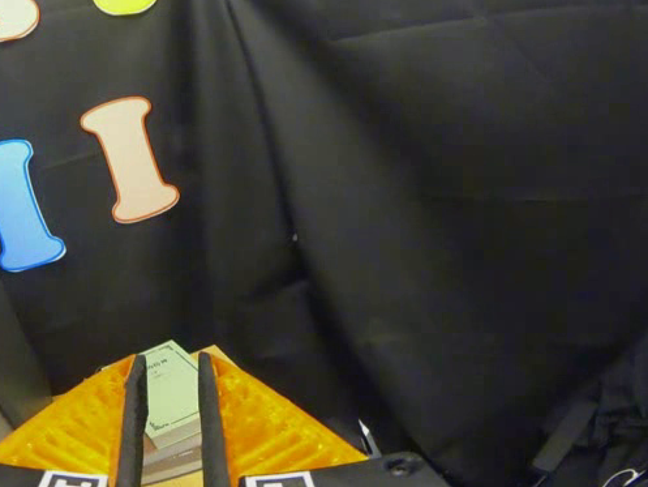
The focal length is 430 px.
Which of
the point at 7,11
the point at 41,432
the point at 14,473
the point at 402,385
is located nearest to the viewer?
the point at 14,473

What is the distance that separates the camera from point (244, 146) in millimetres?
927

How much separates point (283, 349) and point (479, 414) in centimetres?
56.2

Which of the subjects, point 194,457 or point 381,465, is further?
point 194,457

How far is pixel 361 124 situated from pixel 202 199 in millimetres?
413

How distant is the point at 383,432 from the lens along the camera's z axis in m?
1.07

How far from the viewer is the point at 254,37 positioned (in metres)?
0.83

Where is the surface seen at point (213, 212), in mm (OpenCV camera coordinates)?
(-257, -82, 939)

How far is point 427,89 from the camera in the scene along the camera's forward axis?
0.72m

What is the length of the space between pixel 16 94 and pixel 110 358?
2.342 ft

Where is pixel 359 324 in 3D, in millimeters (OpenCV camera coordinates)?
(93, 217, 986)

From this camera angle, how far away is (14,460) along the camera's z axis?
2.63 inches

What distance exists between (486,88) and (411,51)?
162mm

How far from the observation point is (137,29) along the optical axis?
2.514 feet

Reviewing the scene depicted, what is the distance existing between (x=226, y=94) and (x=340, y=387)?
0.91 meters

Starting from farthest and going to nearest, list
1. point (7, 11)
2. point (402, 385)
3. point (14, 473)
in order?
point (402, 385) → point (7, 11) → point (14, 473)

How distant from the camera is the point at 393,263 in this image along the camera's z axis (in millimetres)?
899

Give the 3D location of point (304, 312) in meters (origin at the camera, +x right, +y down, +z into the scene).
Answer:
(-0.043, 0.199, 1.059)

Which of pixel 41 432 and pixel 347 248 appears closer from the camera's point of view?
pixel 41 432

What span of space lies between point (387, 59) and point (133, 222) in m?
0.66

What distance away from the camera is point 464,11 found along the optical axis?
614 millimetres

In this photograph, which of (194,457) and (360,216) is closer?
(194,457)

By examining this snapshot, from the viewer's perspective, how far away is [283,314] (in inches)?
41.34
